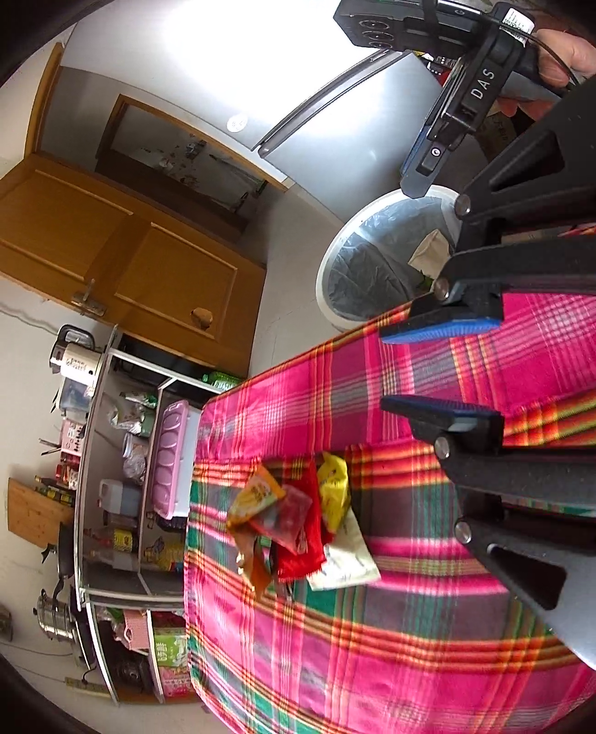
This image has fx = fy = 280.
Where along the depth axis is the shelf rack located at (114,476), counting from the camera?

About 43.1 inches.

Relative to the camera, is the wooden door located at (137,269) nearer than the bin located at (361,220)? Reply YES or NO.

NO.

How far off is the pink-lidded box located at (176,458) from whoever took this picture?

About 40.4 inches.

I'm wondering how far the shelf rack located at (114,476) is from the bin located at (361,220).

About 59.4 inches.

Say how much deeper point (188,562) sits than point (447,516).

About 7.7 inches.

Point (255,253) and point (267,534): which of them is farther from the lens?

Point (255,253).

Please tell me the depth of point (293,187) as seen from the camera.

About 85.8 inches.

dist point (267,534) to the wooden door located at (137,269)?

About 54.8 inches.

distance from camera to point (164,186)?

About 82.6 inches.

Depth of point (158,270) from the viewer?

About 47.3 inches.

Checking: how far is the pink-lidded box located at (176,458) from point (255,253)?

About 66.0 inches.

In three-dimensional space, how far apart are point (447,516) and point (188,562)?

About 15.8 inches.

